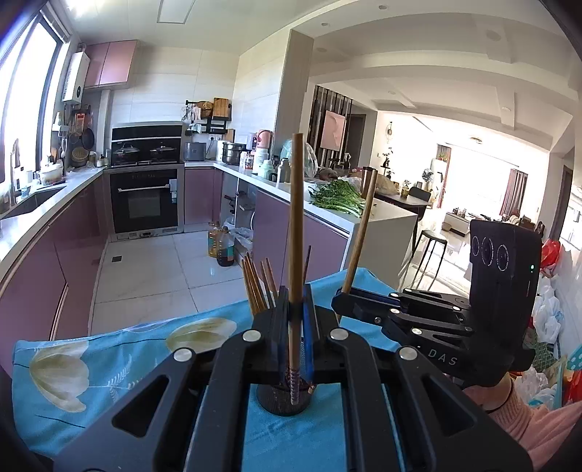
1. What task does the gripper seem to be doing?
Handling a chopstick at a holder
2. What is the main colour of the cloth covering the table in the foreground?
Blue
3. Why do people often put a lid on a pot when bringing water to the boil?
The lid traps heat, so the water boils sooner.
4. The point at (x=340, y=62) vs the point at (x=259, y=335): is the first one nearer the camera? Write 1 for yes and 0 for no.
0
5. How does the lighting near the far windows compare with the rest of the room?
Very bright, washed out
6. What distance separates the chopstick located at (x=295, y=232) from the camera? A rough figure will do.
10cm
